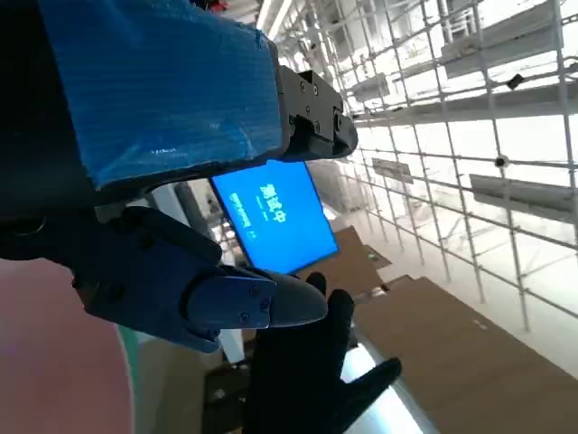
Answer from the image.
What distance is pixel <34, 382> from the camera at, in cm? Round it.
The camera is 27 cm from pixel <34, 382>.

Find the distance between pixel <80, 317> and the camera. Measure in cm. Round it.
About 29 cm from the camera.

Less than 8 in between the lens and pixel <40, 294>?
nope

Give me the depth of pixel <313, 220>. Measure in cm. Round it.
It's 133 cm away.

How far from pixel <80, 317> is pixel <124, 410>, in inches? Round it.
Close to 3 in.

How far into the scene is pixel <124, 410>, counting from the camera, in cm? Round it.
About 28 cm from the camera.

